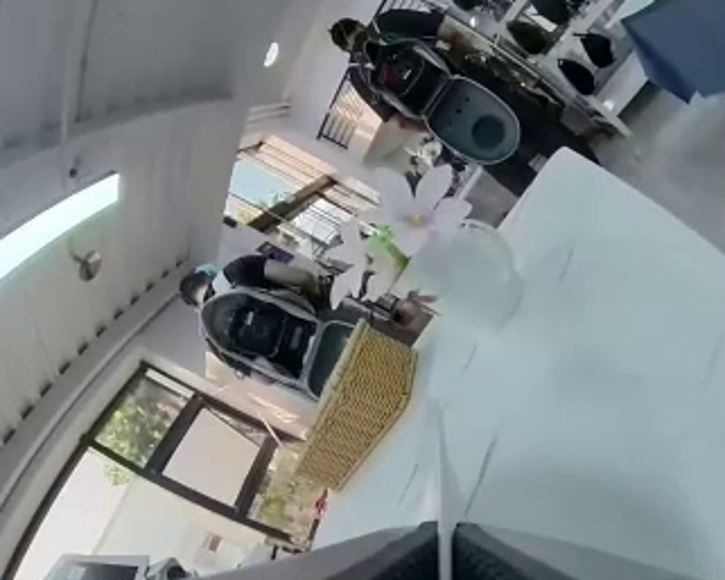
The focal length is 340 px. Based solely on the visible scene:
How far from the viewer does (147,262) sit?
344.8 cm

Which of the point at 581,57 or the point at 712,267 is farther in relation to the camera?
the point at 581,57

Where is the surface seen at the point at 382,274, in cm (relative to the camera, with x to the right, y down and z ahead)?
(1.5, -1.2, 25.7)

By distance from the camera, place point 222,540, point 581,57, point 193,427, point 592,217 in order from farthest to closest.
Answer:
point 193,427 > point 222,540 > point 581,57 > point 592,217

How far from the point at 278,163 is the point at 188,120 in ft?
9.119

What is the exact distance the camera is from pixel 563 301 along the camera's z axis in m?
0.197

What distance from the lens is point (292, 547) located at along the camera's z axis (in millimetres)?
2450

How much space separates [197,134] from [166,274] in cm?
158.9

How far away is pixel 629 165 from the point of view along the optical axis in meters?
1.623

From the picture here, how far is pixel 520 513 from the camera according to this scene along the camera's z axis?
0.129 m

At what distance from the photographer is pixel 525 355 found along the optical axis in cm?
20.8

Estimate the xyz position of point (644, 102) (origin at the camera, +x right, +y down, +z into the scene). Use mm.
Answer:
(1798, -1415, 1757)

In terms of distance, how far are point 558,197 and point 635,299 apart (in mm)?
193

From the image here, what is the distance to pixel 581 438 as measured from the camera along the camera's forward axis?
120mm

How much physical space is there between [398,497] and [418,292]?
7.87 inches

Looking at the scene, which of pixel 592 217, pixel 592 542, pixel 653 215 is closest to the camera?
pixel 592 542

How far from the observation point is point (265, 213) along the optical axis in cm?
522.1

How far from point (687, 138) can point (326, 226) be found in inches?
181.23

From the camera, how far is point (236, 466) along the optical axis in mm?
2972

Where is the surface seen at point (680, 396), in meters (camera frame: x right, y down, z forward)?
(0.112, 0.034, 0.083)

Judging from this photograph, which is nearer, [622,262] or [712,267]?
[712,267]

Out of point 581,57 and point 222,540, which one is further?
point 222,540

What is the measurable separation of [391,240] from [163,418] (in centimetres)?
365.6
